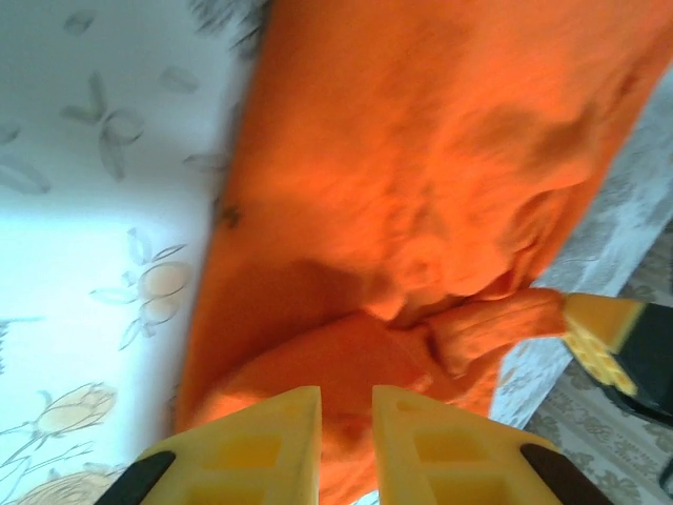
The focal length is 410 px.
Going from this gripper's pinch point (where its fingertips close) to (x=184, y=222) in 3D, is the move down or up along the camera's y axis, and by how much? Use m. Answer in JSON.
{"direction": "up", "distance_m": 0.042}

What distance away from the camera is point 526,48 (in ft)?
0.46

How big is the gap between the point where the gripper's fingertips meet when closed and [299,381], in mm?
45

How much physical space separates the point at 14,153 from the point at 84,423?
8.1cm

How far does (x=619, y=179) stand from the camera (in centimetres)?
32.8

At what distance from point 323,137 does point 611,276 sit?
1.759ft

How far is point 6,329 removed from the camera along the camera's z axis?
9.1 cm

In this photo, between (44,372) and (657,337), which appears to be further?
(657,337)

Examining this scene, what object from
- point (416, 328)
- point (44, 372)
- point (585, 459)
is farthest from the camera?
point (585, 459)

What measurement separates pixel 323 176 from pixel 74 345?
0.08m

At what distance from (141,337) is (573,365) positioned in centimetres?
75.9

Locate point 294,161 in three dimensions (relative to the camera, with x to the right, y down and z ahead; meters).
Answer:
(-0.012, -0.025, 0.111)

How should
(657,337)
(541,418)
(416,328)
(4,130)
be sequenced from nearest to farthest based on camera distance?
(4,130)
(416,328)
(657,337)
(541,418)

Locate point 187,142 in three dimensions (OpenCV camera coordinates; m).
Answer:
(-0.036, -0.026, 0.095)

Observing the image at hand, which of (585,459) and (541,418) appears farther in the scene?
(541,418)

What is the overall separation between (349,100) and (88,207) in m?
0.07

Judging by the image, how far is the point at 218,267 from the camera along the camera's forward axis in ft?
0.38

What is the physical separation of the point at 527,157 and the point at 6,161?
6.56 inches

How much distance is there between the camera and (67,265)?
0.09 meters

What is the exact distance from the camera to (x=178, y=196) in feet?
0.33

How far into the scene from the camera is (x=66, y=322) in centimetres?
9.9

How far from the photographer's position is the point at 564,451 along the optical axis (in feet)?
2.31

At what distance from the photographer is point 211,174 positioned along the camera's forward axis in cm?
10.3

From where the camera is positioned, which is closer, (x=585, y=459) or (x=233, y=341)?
(x=233, y=341)

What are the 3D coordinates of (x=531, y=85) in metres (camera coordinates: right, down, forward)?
(0.073, -0.064, 0.155)

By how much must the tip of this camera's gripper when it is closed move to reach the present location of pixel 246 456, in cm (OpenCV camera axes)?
(-1.8, 0.2, -2.2)

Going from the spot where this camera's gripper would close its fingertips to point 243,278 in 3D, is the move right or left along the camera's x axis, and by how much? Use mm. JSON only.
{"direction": "left", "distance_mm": 31}
